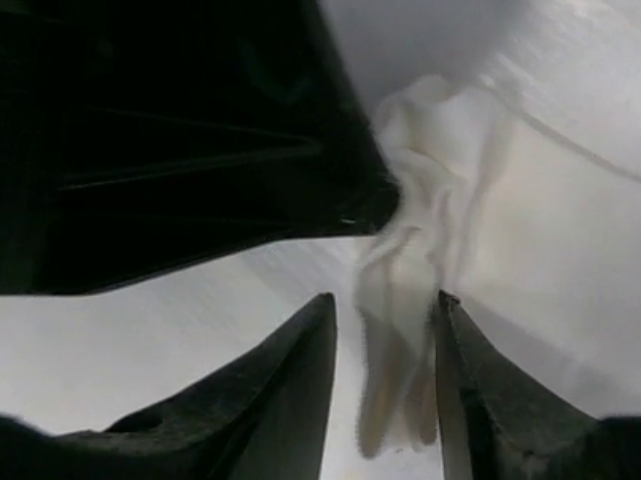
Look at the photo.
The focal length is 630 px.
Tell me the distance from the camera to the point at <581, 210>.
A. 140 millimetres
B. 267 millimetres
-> A. 140 millimetres
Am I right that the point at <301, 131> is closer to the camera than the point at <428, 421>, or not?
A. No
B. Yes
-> B. Yes
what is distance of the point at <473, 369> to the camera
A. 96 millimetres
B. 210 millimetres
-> A. 96 millimetres
